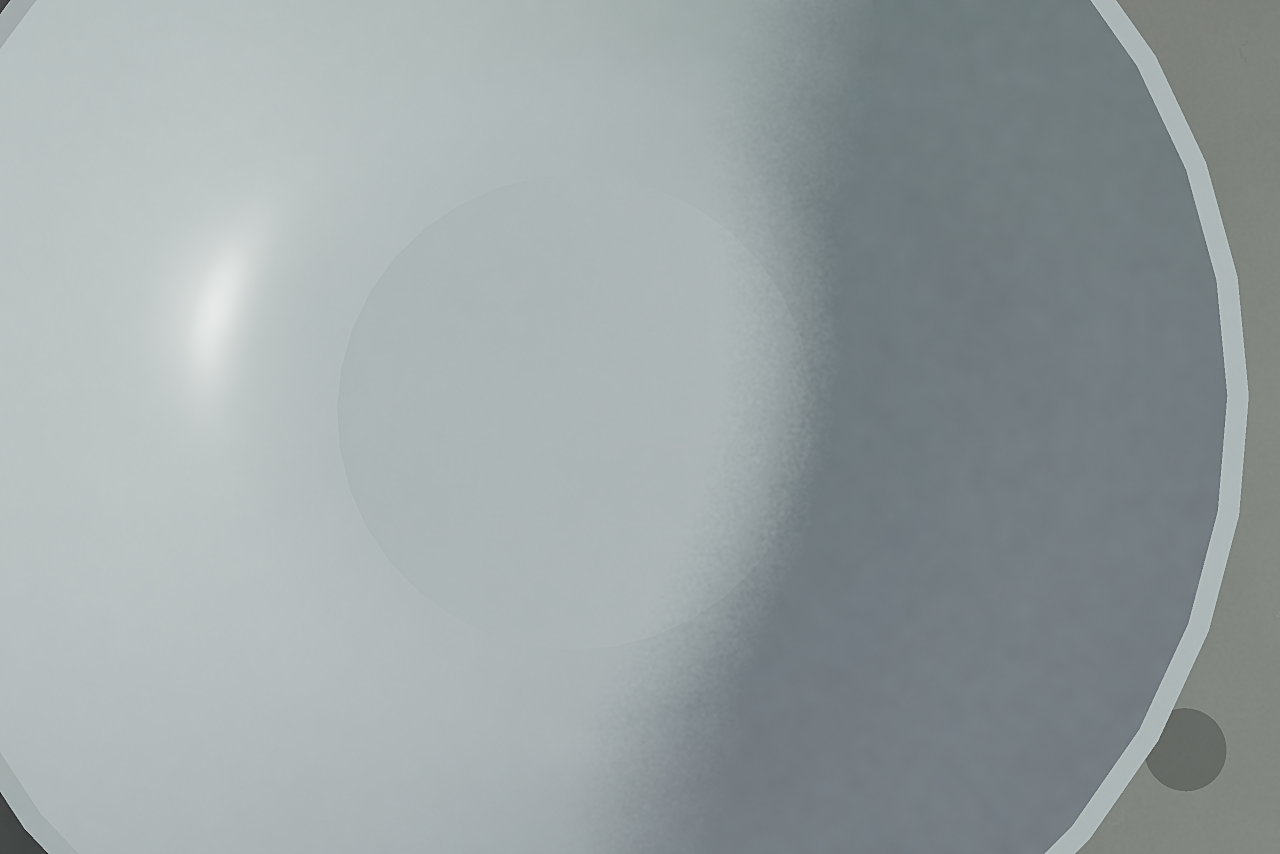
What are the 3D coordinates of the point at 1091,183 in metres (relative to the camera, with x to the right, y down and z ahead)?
(0.068, -0.037, 0.279)

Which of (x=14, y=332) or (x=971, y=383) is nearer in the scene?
(x=14, y=332)

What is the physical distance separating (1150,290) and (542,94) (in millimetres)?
105

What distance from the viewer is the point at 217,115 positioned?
0.968ft

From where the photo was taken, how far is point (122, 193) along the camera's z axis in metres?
0.29

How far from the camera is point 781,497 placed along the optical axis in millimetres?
309

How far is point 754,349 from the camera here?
0.31m

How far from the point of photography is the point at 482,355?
12.22 inches

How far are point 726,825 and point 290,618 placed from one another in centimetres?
7.8

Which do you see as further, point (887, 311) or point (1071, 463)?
point (887, 311)

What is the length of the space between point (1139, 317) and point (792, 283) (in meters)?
0.06

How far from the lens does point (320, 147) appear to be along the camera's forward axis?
30.5 centimetres

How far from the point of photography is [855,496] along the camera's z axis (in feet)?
1.01

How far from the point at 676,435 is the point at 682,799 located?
0.06 metres

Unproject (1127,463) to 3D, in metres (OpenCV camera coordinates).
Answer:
(0.073, 0.005, 0.277)

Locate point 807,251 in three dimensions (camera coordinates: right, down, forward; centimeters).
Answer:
(2.8, -2.9, 31.0)

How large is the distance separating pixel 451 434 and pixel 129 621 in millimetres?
60

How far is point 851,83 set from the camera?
29.9 centimetres

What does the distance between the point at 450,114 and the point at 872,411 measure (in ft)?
0.28

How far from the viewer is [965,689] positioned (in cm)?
28.7
